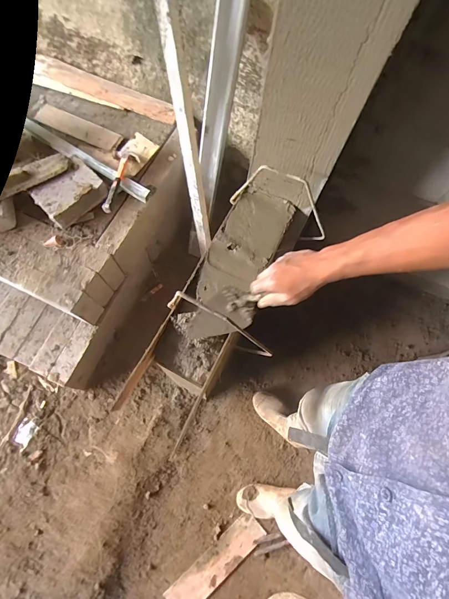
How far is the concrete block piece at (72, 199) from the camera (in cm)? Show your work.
Opposite edges: (44, 212), (99, 176)
Real span ≈ 22.1 cm
Span in the image = √((99 - 44)² + (212 - 176)²) = 66 px
Focal length ≈ 320 px
Distance = focal length · real span / span in the image = 320 · 22.1 / 66 = 107.2 cm
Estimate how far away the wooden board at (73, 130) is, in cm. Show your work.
Opposite edges: (37, 111), (118, 146)
Real span ≈ 33.0 cm
Span in the image = √((118 - 37)² + (146 - 111)²) = 88 px
Distance = focal length · real span / span in the image = 320 · 33.0 / 88 = 120.0 cm
